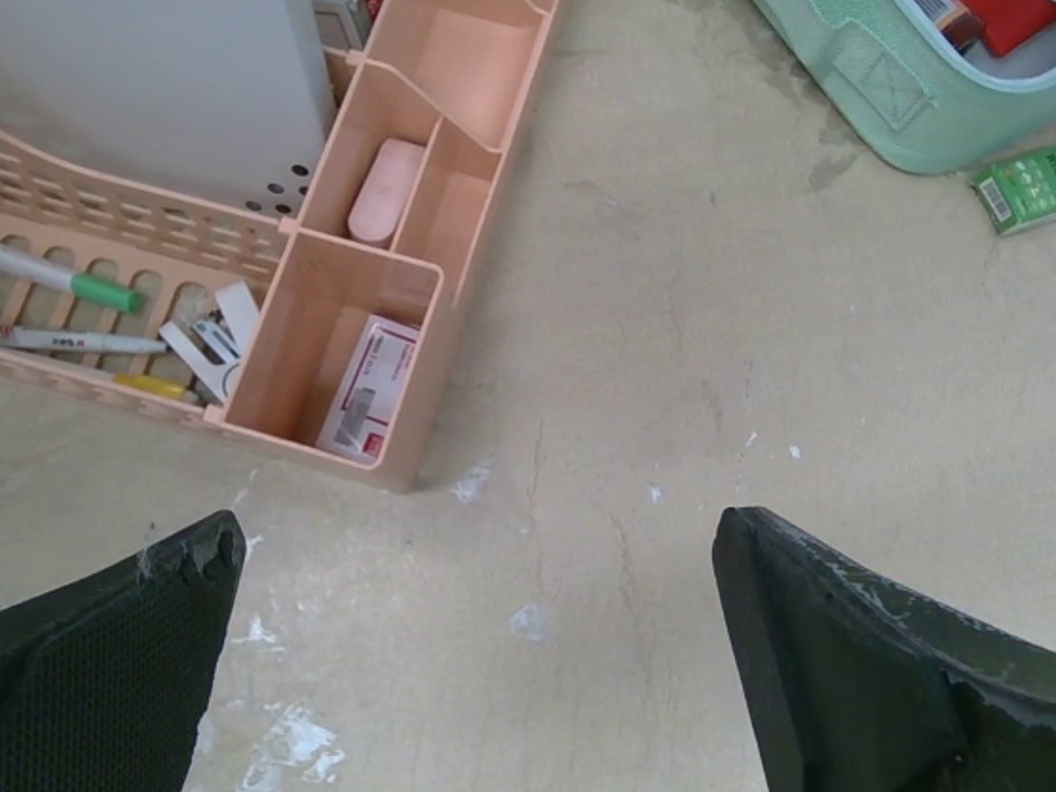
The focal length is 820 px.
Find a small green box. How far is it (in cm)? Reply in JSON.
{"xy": [1036, 187], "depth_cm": 40.8}
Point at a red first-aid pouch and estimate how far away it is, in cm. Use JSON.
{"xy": [1007, 10], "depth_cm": 42.3}
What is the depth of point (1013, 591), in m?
0.38
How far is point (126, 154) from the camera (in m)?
0.37
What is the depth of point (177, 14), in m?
0.30
